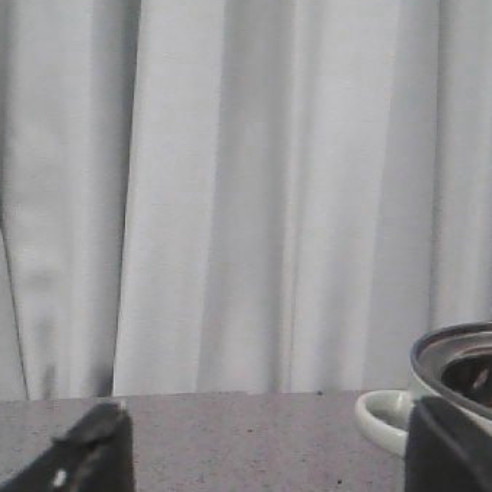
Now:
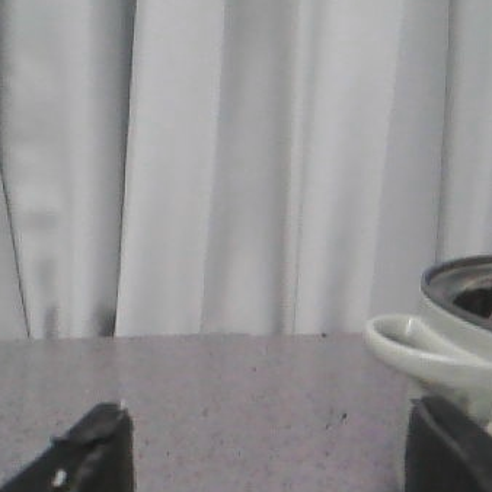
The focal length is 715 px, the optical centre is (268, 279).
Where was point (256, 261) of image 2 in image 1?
[253, 319]
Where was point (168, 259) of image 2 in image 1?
[165, 318]
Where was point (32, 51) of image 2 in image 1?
[35, 118]
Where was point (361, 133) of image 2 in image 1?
[355, 195]
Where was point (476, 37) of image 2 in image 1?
[466, 102]
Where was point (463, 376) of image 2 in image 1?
hidden
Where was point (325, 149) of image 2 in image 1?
[320, 210]
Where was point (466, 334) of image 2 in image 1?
hidden
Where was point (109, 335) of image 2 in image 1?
[107, 393]
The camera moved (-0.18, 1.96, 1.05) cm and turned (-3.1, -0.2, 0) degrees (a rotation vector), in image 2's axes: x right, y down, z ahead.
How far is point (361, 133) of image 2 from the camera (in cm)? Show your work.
In image 1: (355, 195)
Lens distortion: small
With the camera's turn undone = (355, 195) rotated by (3.1, 0.2, 0) degrees = (358, 155)
Disparity in y = 155 - 133 = 22 px
Pixels from centre = 155 - 279 = -124 px
Depth = (focal length · move down - pixels from centre · move ahead) / disparity = (715 · 1.96 - (-124) · 1.05) / 22 = (1401.4 - (-130.2)) / 22 = 1531.6 / 22 = 69.6 cm
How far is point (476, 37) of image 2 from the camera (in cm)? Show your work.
In image 1: (466, 102)
Lens distortion: small
With the camera's turn undone = (466, 102) rotated by (3.1, 0.2, 0) degrees = (472, 60)
Disparity in y = 60 - 37 = 23 px
Pixels from centre = 60 - 279 = -219 px
Depth = (focal length · move down - pixels from centre · move ahead) / disparity = (715 · 1.96 - (-219) · 1.05) / 23 = (1401.4 - (-229.95)) / 23 = 1631.35 / 23 = 70.9 cm
